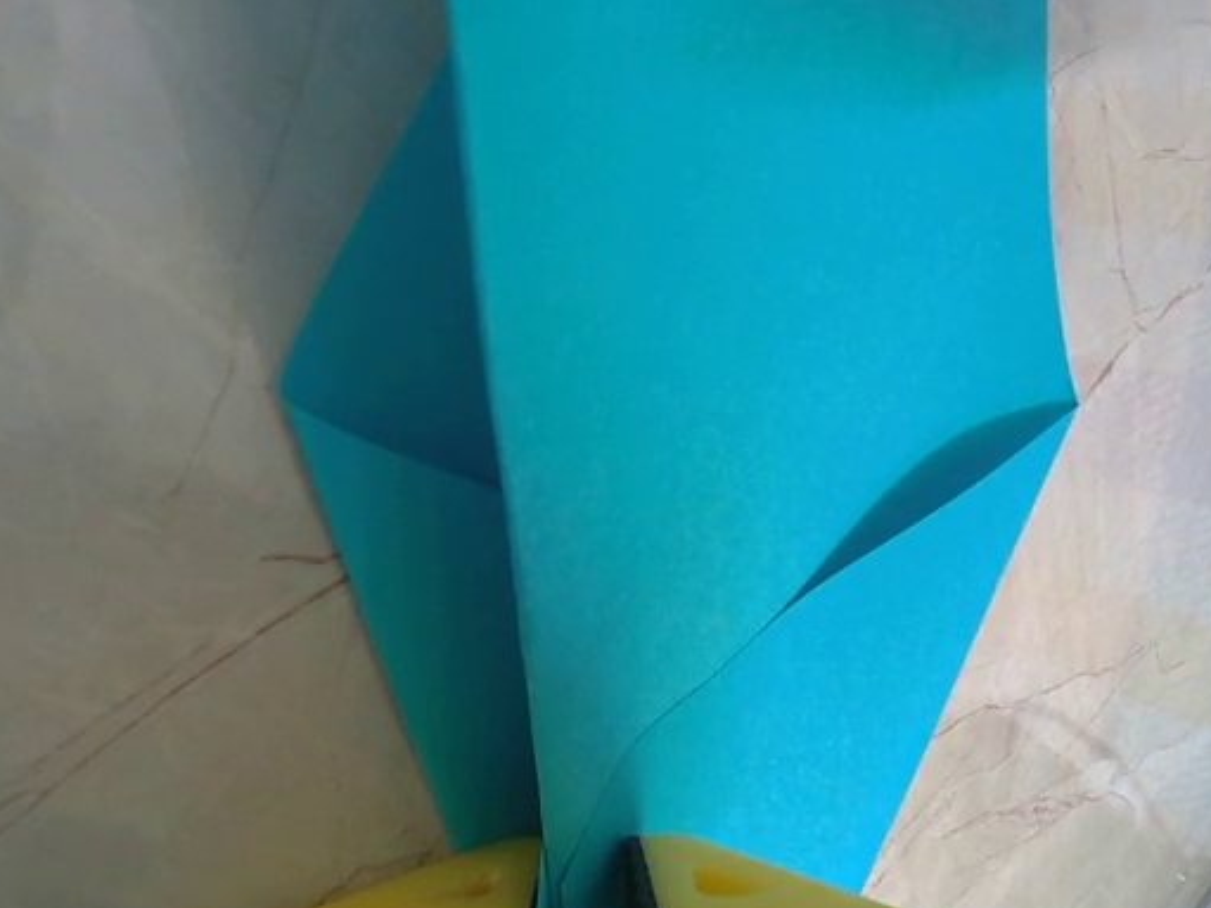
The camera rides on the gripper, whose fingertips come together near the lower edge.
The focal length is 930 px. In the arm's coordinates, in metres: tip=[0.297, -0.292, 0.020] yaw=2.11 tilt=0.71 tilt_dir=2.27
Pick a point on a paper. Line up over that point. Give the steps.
Paper: at (764, 435)
Going straight down, the gripper lands at: (591, 881)
Offset right in the image ≈ 0.023 m
Offset up in the image ≈ 0.042 m
Image right, in the arm's axes = (cos(yaw), sin(yaw)) = (cos(2.11), sin(2.11)) = (-0.513, 0.858)
Image up, in the arm's axes = (-sin(yaw), cos(yaw)) = (-0.858, -0.513)
Move = offset right * image right + offset up * image up = 0.023 * (-0.513, 0.858) + 0.042 * (-0.858, -0.513) = (-0.048, -0.002) m
Goal = tip + move = (0.297, -0.292) + (-0.048, -0.002) = (0.249, -0.294) m
Distance to move = sqrt((-0.048)^2 + (-0.002)^2) = 0.048 m
Already lined up (within 0.02 m)? 0.048 >= 0.02, so no
